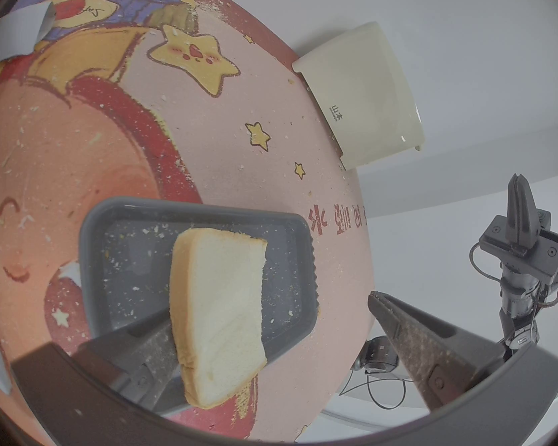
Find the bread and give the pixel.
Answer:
(217, 314)

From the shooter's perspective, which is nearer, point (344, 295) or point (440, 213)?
point (344, 295)

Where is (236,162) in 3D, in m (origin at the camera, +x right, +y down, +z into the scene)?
(-0.033, -0.046, 0.127)

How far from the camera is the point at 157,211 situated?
0.246 feet

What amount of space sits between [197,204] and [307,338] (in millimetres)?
165

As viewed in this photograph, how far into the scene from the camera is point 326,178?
245mm

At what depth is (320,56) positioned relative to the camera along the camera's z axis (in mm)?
199

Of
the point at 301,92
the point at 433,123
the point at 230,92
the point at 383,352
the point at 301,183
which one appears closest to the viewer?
the point at 230,92

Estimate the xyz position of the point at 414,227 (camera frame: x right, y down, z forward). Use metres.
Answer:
(0.667, 0.033, 0.722)

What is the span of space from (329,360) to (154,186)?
0.849ft

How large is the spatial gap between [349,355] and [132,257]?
0.317m

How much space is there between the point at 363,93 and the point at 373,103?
0.072 ft

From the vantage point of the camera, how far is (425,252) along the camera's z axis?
0.691 meters

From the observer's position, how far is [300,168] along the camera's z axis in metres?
0.194

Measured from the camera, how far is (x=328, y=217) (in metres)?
0.231

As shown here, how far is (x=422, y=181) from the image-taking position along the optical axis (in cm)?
67.8

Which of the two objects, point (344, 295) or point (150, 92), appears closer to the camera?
point (150, 92)

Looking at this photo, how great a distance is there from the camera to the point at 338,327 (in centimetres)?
21.4
